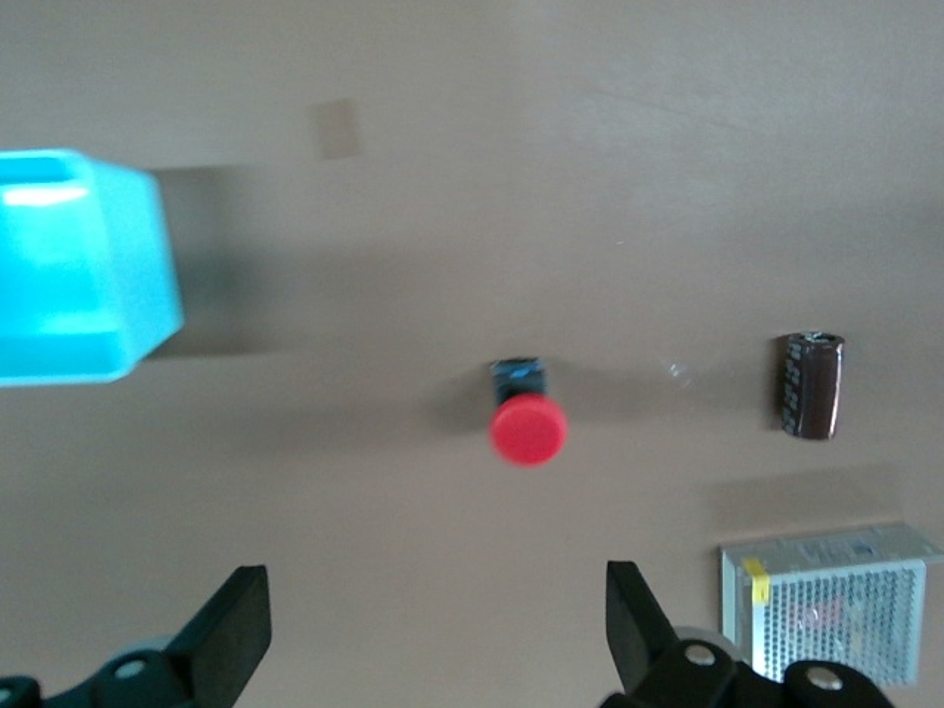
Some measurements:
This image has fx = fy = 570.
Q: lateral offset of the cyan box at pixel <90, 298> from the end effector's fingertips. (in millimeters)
Left 222 millimeters.
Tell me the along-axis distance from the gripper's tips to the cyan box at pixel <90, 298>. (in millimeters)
Roughly 184 millimeters.
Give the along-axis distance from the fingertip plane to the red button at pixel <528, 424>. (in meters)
Roughly 0.124 meters.
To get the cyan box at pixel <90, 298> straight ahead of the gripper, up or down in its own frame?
Up.
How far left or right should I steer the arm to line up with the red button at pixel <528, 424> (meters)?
Right 0.036 meters.
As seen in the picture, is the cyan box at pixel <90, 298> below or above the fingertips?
Above.
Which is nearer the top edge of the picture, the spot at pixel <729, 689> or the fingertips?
The fingertips.
